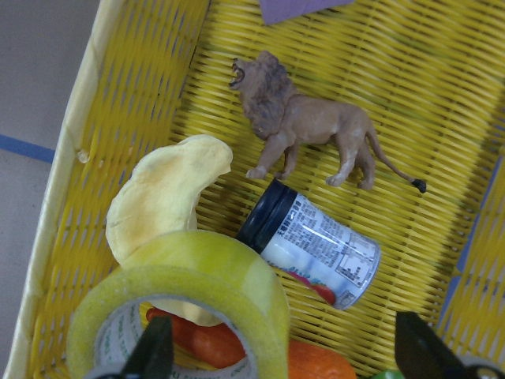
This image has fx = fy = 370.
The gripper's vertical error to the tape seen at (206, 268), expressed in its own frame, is 2.1 cm up.
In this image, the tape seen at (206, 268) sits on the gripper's left.
